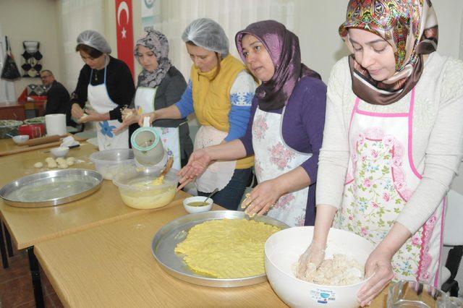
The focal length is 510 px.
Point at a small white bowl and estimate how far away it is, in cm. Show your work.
Position in the image: (197, 207)
Edges: (183, 204), (213, 202)
Span in pixels = sqrt((213 - 183)**2 + (204 - 202)**2) = 30 px
Actual span ~ 11.2 cm
Depth = focal length * actual span / span in pixels = 510 * 11.2 / 30 = 190.4 cm
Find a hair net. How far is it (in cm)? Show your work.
Position in the image: (207, 35)
Edges: (187, 27), (228, 45)
Span in pixels = sqrt((228 - 187)**2 + (45 - 27)**2) = 45 px
Actual span ~ 22.1 cm
Depth = focal length * actual span / span in pixels = 510 * 22.1 / 45 = 250.5 cm
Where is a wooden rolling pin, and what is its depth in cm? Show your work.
Position in the image: (49, 139)
Edges: (19, 144), (86, 138)
Span in pixels = sqrt((86 - 19)**2 + (144 - 138)**2) = 67 px
Actual span ~ 41.7 cm
Depth = focal length * actual span / span in pixels = 510 * 41.7 / 67 = 317.4 cm
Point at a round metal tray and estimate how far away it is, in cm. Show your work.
Position in the image: (180, 233)
Edges: (151, 249), (287, 226)
Span in pixels = sqrt((287 - 151)**2 + (249 - 226)**2) = 138 px
Actual span ~ 45.6 cm
Depth = focal length * actual span / span in pixels = 510 * 45.6 / 138 = 168.5 cm
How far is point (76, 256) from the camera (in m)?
1.629
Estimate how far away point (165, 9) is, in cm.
421.3
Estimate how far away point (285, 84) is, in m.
1.948
